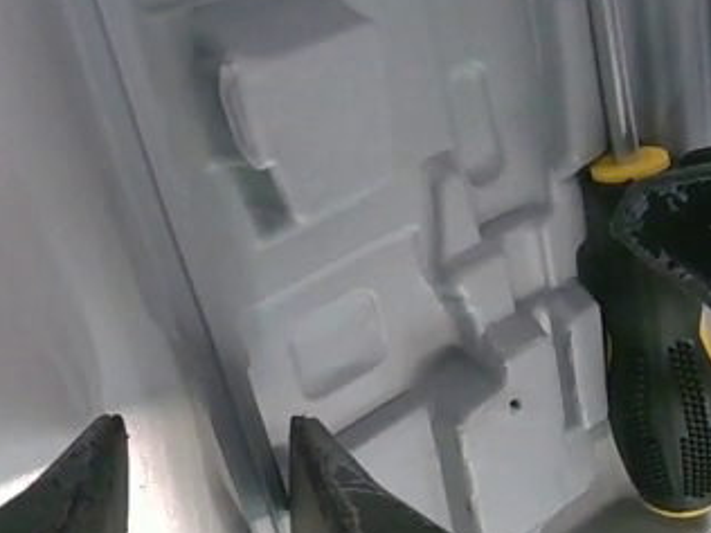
The range from the camera to pixel column 507, row 84 is 17.7 centimetres.
Of pixel column 154, row 333 and pixel column 475, row 327, the more distant from the viewpoint is pixel column 475, row 327.
The camera sees pixel column 421, row 97 at a depth of 16.6 centimetres.
Pixel column 210, row 516 lies at roughly 16.5 centimetres from the camera.
The distance between the lens and pixel column 583, row 102 is 18.5 centimetres.
The image puts pixel column 419, row 423 at a depth of 17.3 centimetres.
